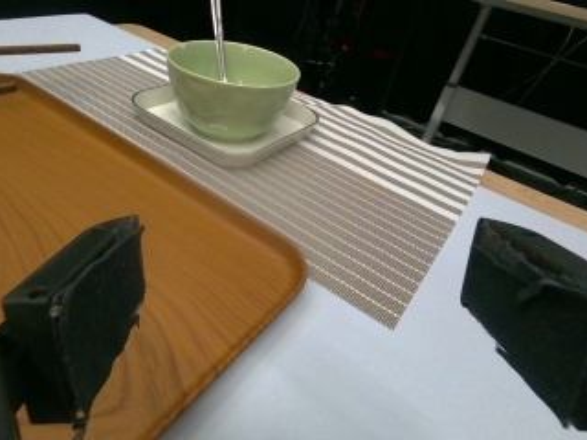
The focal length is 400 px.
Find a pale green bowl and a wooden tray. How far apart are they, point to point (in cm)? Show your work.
Pale green bowl: pixel (233, 109), depth ≈ 33.3 cm
Wooden tray: pixel (2, 171), depth ≈ 28.3 cm
Offset across the image ≈ 17.2 cm
Depth offset = 33.3 − 28.3 = 5.0 cm
Straight-line distance = √(offset across the image² + depth offset²) = √(17.2² + 5.0²) = 17.9 cm
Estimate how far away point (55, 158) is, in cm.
30.6
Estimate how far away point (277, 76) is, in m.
0.390
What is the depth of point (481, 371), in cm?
22.1
